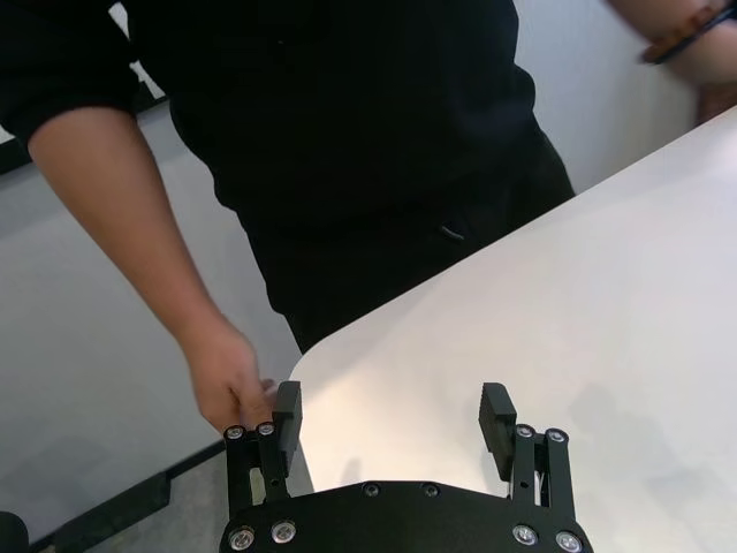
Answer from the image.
Q1. Of the point at (583, 188) and the point at (233, 151), which sits deeper in the scene?
A1. point at (583, 188)

Q2. Of the point at (347, 242) and the point at (707, 254), which sits deeper in the scene?
A2. point at (347, 242)

Q3. Of the point at (678, 209) and the point at (69, 381), which sits deeper in the scene?
A3. point at (69, 381)

Q4. Estimate the true distance between the point at (678, 209) and the point at (233, 151). (in inches)
A4. 14.8

Q5. Is the point at (502, 280) less than 20 in out from the lens? Reply YES or NO.
A5. YES

Q6. How far does the point at (347, 242) sit from the point at (583, 188), in inches?
A6. 50.0

